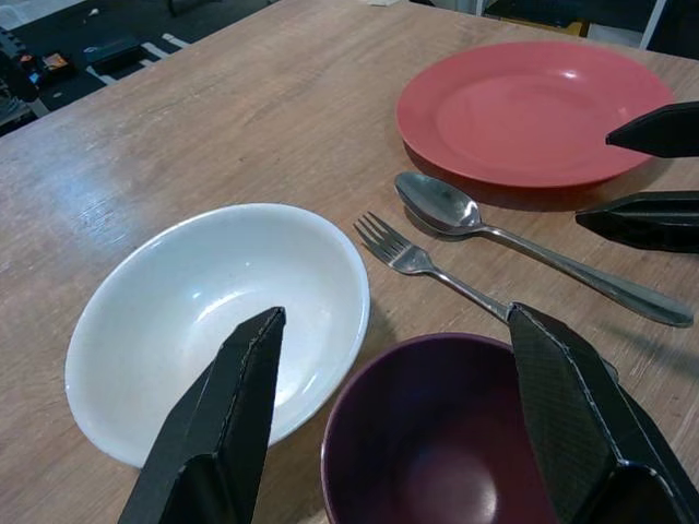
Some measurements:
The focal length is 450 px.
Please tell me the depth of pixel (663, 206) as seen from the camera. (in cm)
18.0
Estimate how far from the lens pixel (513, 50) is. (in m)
0.427
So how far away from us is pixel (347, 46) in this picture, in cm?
52.5
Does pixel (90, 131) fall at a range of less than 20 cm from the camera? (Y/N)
N
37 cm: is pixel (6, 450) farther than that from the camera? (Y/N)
N
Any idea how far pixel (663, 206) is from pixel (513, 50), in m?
0.307
